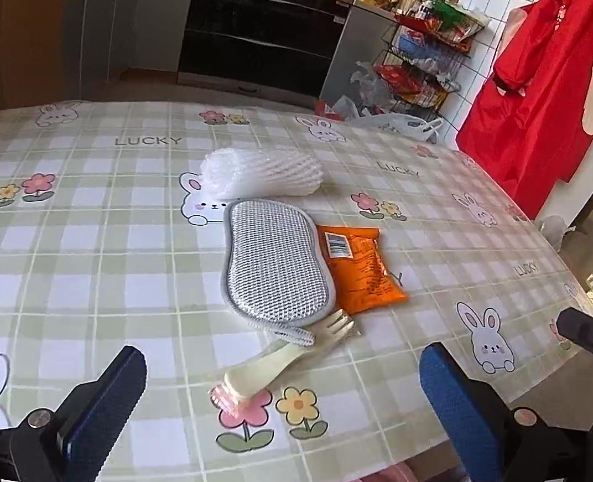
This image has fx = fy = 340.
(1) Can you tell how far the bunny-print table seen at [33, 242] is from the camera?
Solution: 0.242 m or so.
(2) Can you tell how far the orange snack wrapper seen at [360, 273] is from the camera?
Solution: 0.328 m or so.
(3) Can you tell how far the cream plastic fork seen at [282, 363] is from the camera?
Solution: 0.227 m or so.
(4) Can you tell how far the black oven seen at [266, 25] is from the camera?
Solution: 1.703 m or so.
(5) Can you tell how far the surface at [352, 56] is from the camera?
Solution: 1.837 m or so.
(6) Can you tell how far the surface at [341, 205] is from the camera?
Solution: 0.424 m or so.
